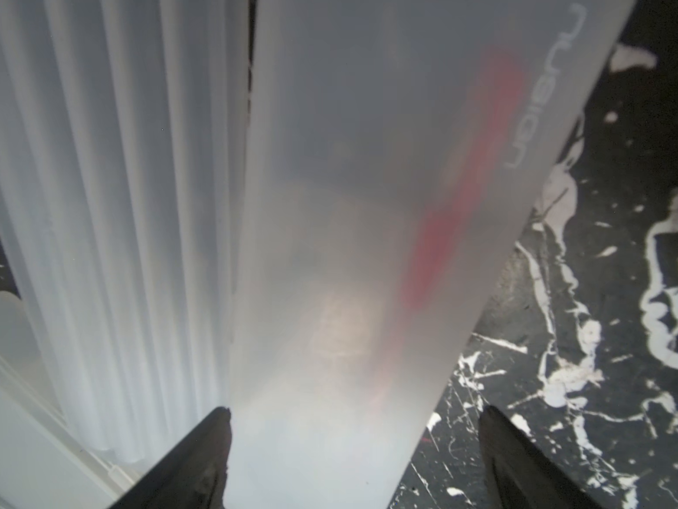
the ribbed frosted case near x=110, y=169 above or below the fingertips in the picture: Above.
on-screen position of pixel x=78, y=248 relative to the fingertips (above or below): Above.
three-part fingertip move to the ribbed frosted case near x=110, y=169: Left by 8 cm, up by 7 cm, forward by 4 cm.
